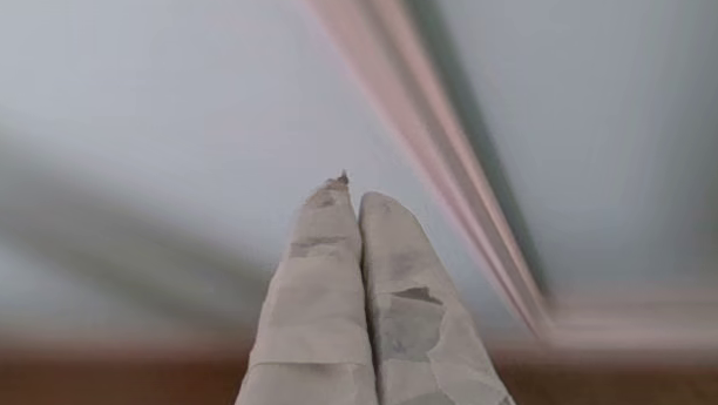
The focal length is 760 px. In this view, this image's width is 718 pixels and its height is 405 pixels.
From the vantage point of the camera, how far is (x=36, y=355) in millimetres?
987

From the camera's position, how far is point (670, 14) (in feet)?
1.025

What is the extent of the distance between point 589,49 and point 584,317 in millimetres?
439

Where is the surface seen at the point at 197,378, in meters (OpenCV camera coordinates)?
(-0.202, 0.219, 0.915)

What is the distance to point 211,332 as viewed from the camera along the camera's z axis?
0.854 meters

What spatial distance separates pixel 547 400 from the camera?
780 mm

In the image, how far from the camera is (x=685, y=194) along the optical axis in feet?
1.539

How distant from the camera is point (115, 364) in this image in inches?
37.73

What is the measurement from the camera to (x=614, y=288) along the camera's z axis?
652mm

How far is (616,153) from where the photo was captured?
0.422 m

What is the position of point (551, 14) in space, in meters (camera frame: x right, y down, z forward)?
(0.074, -0.073, 0.311)

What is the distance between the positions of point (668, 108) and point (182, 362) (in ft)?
2.310

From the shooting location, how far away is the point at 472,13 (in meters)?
0.311

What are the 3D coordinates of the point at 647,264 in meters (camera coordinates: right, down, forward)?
(0.214, 0.048, 0.589)
